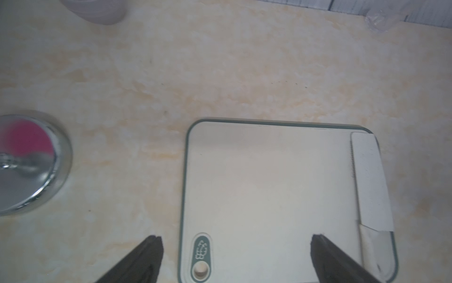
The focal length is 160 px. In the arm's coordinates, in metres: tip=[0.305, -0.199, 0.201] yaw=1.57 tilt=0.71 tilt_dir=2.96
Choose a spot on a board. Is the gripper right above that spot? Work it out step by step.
Board: at (269, 196)
Spot straight below the gripper: (212, 200)
Offset right in the image ≈ 0.102 m
Offset up in the image ≈ 0.006 m
Image right, in the arm's axes = (cos(yaw), sin(yaw)) = (cos(1.57), sin(1.57)) = (0.001, 1.000)
Image up, in the arm's axes = (-sin(yaw), cos(yaw)) = (-1.000, 0.001)
Move = offset right × image right + offset up × image up = 0.102 × (0.001, 1.000) + 0.006 × (-1.000, 0.001) = (-0.006, 0.102) m
Goal = tip + move = (0.305, -0.199) + (-0.006, 0.102) = (0.299, -0.097) m
Length of the move = √((-0.006)² + 0.102²) = 0.102 m
Lined up (within 0.02 m)? 0.102 ≥ 0.02, so no
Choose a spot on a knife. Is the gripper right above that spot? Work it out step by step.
Knife: at (369, 178)
Spot straight below the gripper: (212, 200)
Offset right in the image ≈ 0.318 m
Offset up in the image ≈ 0.033 m
Image right, in the arm's axes = (cos(yaw), sin(yaw)) = (cos(1.57), sin(1.57)) = (0.001, 1.000)
Image up, in the arm's axes = (-sin(yaw), cos(yaw)) = (-1.000, 0.001)
Move = offset right × image right + offset up × image up = 0.318 × (0.001, 1.000) + 0.033 × (-1.000, 0.001) = (-0.033, 0.318) m
Goal = tip + move = (0.305, -0.199) + (-0.033, 0.318) = (0.272, 0.119) m
Length of the move = √((-0.033)² + 0.318²) = 0.320 m
Lined up (within 0.02 m)? 0.320 ≥ 0.02, so no
